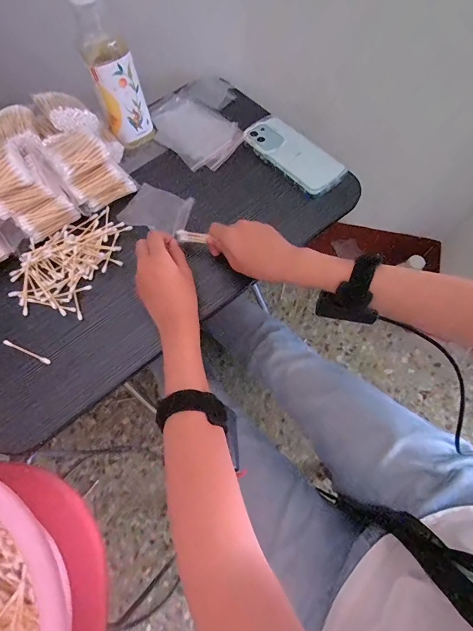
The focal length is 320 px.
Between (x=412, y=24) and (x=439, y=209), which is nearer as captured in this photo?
(x=412, y=24)

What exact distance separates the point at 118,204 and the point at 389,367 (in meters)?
0.758

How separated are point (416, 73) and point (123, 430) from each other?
35.54 inches

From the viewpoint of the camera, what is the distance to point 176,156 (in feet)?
1.650

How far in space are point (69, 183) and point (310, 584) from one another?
1.865 ft

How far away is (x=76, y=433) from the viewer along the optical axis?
0.833 metres

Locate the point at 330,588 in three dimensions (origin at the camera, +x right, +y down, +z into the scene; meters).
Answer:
(0.104, 0.303, 0.358)

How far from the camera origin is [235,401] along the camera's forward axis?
81.7 cm

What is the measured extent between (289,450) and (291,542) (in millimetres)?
388

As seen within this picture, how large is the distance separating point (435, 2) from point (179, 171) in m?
0.356

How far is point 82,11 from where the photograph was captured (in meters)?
0.378

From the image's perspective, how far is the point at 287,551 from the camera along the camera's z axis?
402mm

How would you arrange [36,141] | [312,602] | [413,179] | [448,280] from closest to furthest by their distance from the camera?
[448,280], [312,602], [36,141], [413,179]

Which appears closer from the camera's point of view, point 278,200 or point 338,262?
point 338,262

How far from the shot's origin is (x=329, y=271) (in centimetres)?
34.8

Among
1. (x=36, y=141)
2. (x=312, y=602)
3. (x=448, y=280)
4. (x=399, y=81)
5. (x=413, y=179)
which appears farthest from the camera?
(x=413, y=179)

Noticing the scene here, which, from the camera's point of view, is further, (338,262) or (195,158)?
(195,158)

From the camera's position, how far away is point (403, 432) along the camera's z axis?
1.468ft

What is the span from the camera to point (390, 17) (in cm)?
40.2

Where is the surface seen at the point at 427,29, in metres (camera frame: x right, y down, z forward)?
(0.218, -0.326, 0.369)

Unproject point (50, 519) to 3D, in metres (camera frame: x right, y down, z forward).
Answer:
(-0.211, 0.231, 0.366)

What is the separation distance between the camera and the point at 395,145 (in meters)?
0.576

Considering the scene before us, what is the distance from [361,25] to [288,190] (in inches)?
9.30
